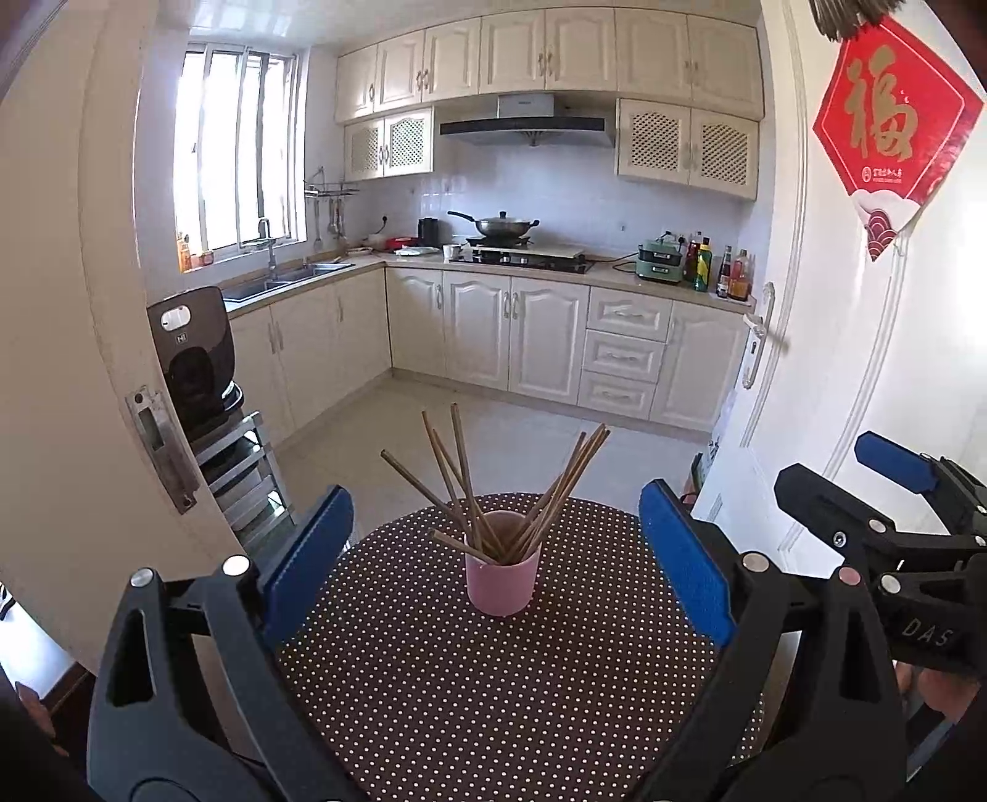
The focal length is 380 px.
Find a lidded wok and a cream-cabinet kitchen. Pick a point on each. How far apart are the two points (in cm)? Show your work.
Lidded wok: pixel (503, 225), depth ≈ 200.4 cm
Cream-cabinet kitchen: pixel (524, 333), depth ≈ 198.5 cm
Offset in the image plane ≈ 62.9 cm
Depth offset = 200.4 - 198.5 = 1.9 cm
Total distance = √(offset in the image plane² + depth offset²) = √(62.9² + 1.9²) = 62.9 cm
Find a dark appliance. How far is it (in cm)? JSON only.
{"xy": [197, 358], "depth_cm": 61.2}
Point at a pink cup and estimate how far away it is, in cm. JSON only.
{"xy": [501, 583], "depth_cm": 34.9}
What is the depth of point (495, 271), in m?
1.906
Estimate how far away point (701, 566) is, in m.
0.074
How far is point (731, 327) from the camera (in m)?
1.533
